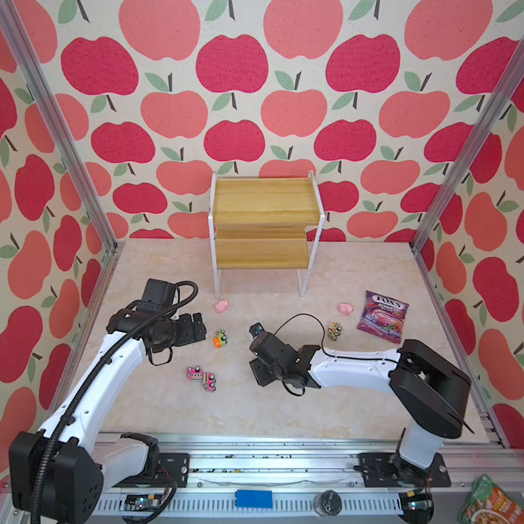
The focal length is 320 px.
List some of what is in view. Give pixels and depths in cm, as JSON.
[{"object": "wooden two-tier shelf", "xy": [256, 223], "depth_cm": 81.9}, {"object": "pink toy car", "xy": [195, 374], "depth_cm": 88.3}, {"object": "purple candy bag", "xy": [382, 316], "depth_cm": 99.8}, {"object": "orange green toy car", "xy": [220, 339], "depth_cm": 95.2}, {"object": "pink pig toy near shelf", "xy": [221, 307], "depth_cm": 102.9}, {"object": "multicolour toy car", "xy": [334, 329], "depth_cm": 97.0}]
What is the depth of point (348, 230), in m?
1.241
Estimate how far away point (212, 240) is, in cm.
85.8
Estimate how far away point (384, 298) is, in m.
1.044
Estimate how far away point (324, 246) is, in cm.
122.7
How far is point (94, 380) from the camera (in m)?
0.467
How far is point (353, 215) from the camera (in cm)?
118.9
